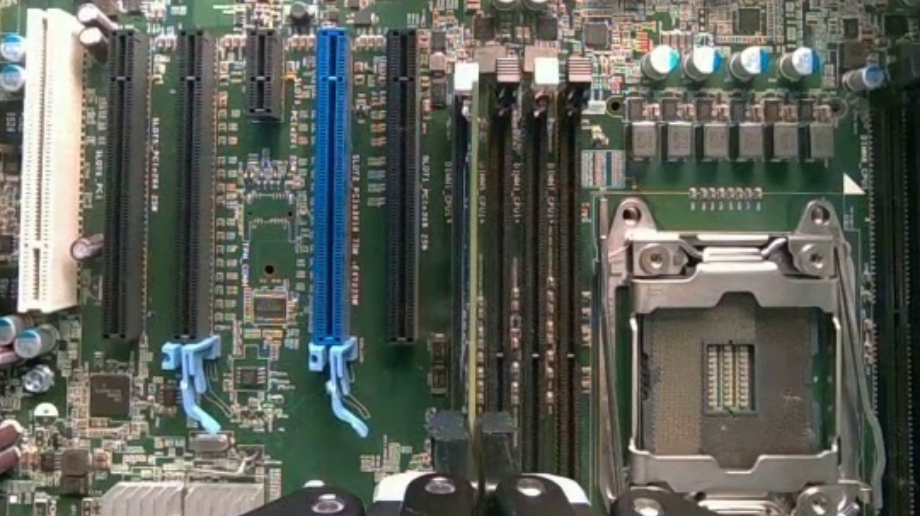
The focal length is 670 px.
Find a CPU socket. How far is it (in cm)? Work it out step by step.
Pixel: (740, 361)
Edges: (632, 378), (841, 373)
Size in the image = √((841 − 632)² + (378 − 373)²) = 209 px
True size ≈ 6.1 cm
Depth = focal length × true size / size in the image = 670 × 6.1 / 209 = 19.6 cm
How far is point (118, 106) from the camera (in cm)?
19.4
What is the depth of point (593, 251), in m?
0.20
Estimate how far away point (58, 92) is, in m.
0.19
